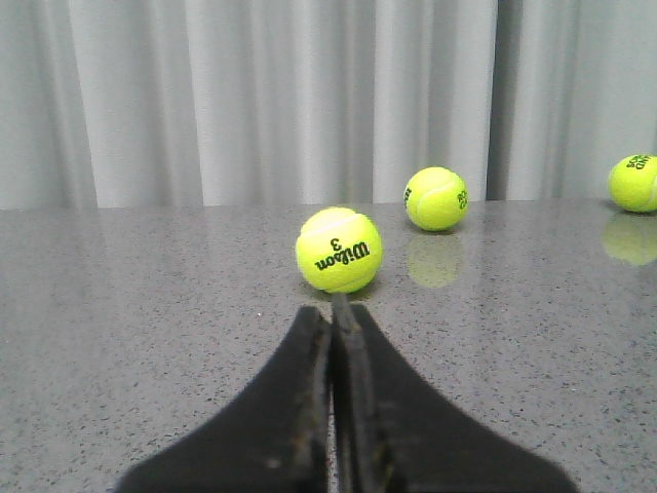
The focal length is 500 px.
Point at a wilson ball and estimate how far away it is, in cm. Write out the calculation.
Pixel: (338, 250)
Opposite edges: (296, 250), (383, 250)
Span in pixels = 383 - 296 = 87 px
True span ≈ 6.8 cm
Distance from the camera = focal length × true span / span in pixels = 500 × 6.8 / 87 = 39.1 cm
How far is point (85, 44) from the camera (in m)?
0.62
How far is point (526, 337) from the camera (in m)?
0.33
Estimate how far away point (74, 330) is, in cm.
36.3
